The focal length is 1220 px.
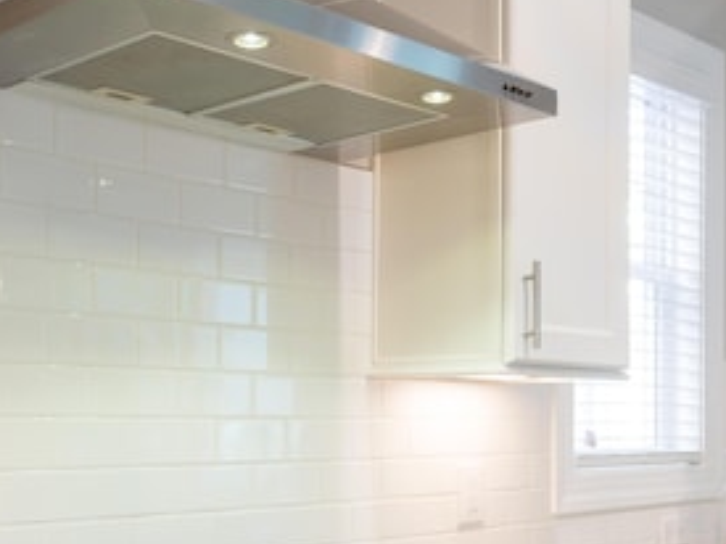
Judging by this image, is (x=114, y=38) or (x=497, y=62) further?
(x=497, y=62)

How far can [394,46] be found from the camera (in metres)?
1.75

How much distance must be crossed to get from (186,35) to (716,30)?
2.15m

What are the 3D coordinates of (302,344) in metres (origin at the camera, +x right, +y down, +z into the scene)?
(-0.11, 0.13, 2.27)

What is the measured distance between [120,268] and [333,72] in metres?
0.50

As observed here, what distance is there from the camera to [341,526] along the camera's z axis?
230cm

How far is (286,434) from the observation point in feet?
7.28

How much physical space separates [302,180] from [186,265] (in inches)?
12.4

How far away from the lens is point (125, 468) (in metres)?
1.98

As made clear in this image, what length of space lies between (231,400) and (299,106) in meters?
0.53

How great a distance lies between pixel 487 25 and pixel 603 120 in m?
0.35

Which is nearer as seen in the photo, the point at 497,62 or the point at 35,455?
the point at 35,455

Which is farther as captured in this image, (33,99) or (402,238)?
(402,238)

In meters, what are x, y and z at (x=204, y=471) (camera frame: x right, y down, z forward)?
(-0.27, 0.34, 2.09)

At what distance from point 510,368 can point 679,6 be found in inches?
58.7

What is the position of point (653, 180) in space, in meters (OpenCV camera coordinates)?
(0.75, -0.23, 3.15)

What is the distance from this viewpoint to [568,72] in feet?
7.72

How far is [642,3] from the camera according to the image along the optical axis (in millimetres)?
3132

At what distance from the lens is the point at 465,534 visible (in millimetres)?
2526

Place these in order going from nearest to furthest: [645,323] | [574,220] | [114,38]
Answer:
1. [114,38]
2. [574,220]
3. [645,323]

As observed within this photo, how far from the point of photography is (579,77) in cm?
238

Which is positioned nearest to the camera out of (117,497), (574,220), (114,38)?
(114,38)

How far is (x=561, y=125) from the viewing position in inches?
91.5
